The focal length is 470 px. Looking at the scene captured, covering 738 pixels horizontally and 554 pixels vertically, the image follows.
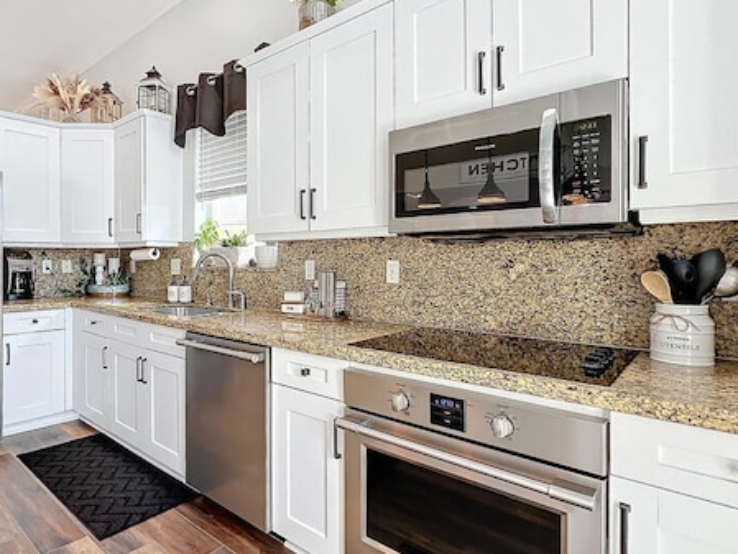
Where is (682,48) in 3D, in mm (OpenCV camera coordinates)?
(823, -612, 1341)

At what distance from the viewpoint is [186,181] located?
3.45m

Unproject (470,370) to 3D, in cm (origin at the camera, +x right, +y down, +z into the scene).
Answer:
(28, 26, 140)

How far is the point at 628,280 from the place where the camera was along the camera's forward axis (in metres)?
1.73

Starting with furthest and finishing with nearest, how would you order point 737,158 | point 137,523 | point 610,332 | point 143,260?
point 143,260 > point 137,523 > point 610,332 > point 737,158

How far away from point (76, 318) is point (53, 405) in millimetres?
647

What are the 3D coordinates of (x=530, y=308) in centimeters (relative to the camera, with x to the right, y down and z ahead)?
(61, 11, 193)

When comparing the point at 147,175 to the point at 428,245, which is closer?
the point at 428,245

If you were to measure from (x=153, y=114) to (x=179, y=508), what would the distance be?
2.64 m

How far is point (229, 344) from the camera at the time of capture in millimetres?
2071

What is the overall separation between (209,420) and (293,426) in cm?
55

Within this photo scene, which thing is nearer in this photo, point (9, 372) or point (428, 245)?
point (428, 245)

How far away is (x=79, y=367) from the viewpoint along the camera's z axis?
3225 millimetres

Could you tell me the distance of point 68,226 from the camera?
3.55m

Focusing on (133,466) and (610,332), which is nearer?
(610,332)

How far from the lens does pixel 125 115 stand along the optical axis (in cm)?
368

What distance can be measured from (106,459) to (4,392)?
3.05ft

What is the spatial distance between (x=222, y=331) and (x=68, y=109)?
2.82 meters

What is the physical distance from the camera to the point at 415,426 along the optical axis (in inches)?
60.5

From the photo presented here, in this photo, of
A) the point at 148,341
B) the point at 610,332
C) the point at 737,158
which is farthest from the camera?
the point at 148,341

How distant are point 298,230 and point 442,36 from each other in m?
1.05

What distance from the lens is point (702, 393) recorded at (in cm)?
120

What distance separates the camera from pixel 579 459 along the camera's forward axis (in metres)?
1.26
